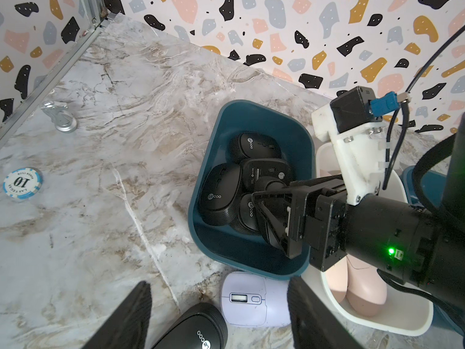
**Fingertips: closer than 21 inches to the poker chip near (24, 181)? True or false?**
True.

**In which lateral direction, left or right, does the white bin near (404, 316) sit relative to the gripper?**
Right.

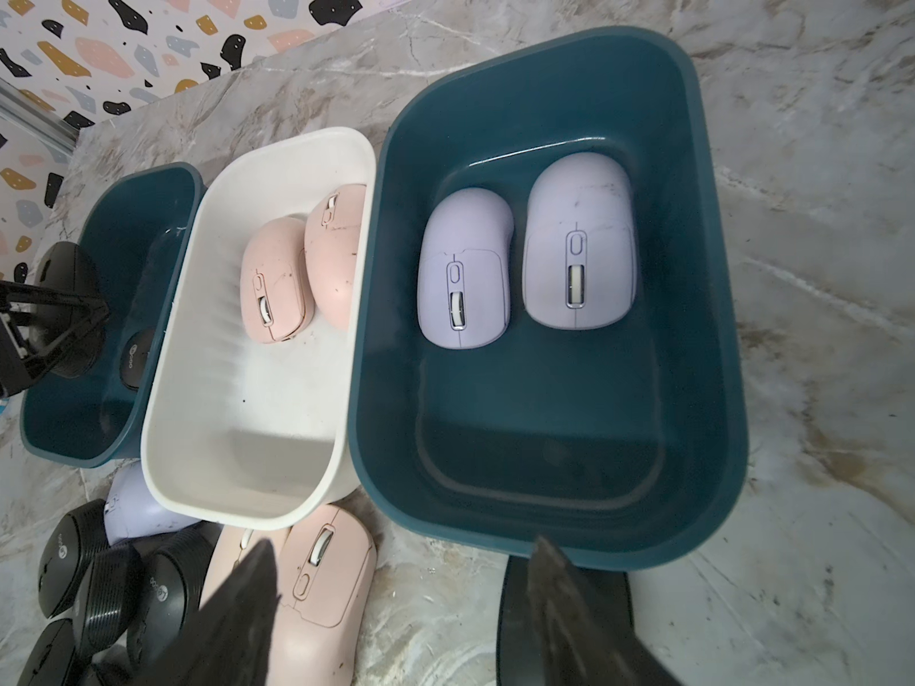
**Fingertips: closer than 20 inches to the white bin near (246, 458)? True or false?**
True.

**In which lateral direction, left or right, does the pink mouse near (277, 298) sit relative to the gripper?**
Left.

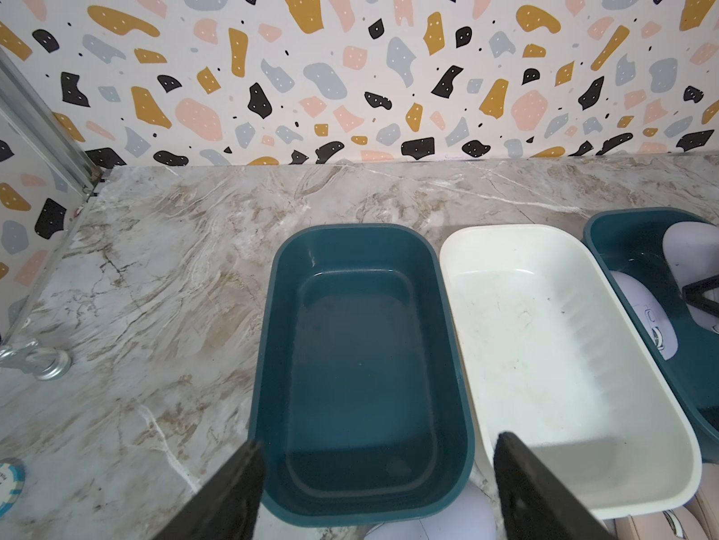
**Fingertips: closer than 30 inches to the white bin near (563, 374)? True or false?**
True.

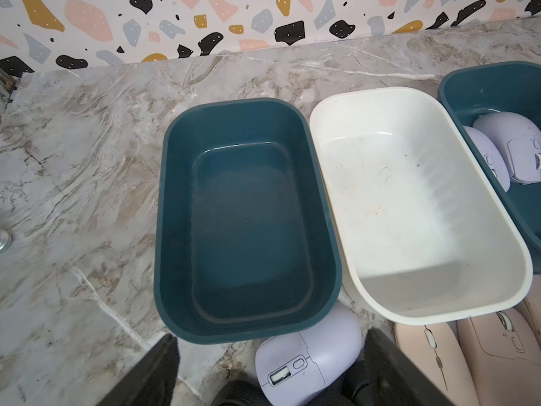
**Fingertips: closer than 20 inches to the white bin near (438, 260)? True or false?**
True.

